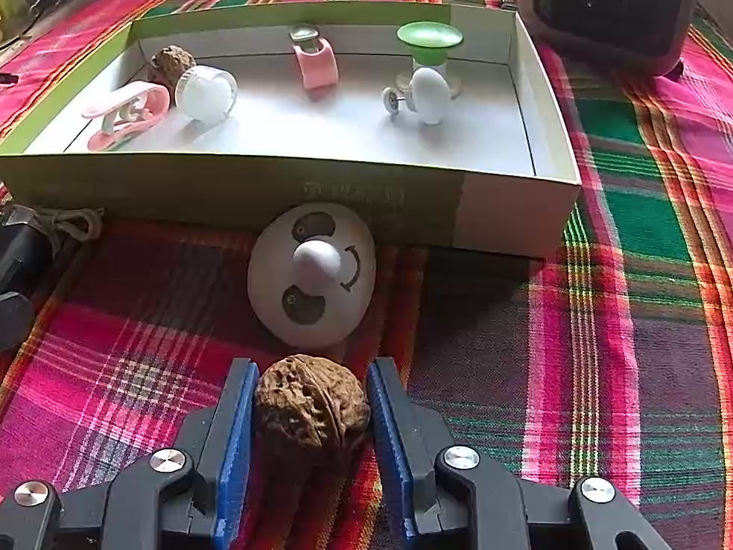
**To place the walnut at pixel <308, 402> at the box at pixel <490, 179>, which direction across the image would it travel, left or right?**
right

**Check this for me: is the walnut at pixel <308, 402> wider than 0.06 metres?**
no

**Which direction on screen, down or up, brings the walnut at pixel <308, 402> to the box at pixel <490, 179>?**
up

